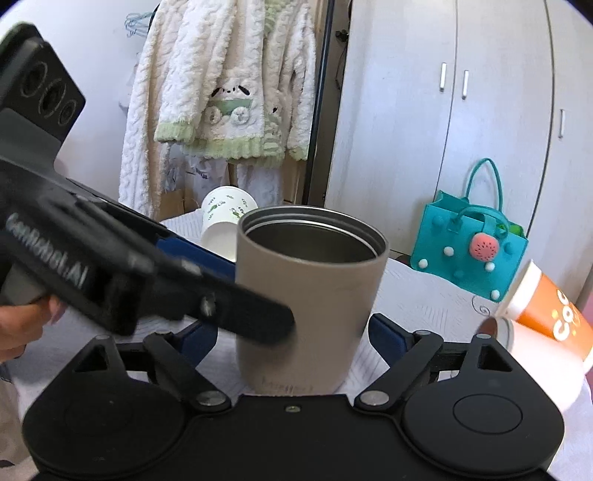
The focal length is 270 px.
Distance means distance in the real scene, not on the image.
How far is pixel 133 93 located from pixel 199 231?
0.679 m

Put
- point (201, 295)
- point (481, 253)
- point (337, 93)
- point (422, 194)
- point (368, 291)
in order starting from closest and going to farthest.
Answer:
point (201, 295) < point (368, 291) < point (481, 253) < point (422, 194) < point (337, 93)

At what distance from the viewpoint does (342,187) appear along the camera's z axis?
0.889 metres

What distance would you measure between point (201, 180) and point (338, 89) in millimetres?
766

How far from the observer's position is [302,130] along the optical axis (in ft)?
2.651

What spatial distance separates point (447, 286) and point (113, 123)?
1491 mm

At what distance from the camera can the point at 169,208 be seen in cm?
131.7

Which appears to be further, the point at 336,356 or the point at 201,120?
the point at 201,120

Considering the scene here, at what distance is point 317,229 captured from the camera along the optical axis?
0.149m

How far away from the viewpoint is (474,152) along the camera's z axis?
0.652 meters

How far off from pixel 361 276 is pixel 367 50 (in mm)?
905

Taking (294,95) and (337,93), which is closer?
(294,95)

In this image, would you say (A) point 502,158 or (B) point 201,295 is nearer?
(B) point 201,295

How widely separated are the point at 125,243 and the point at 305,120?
2.811 ft

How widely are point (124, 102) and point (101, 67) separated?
24.3cm

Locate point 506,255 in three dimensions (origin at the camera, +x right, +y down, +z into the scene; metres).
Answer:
(0.535, -0.006, 0.531)

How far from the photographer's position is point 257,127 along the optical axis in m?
0.643

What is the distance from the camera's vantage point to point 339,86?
1012mm

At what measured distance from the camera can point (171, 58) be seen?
0.510 meters

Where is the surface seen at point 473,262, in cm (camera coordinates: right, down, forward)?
(46.0, 1.2, 58.6)

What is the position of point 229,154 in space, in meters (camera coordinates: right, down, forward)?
(-0.157, -0.261, 0.651)

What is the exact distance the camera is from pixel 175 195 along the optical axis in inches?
53.56

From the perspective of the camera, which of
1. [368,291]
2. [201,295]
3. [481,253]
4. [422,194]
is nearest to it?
[201,295]
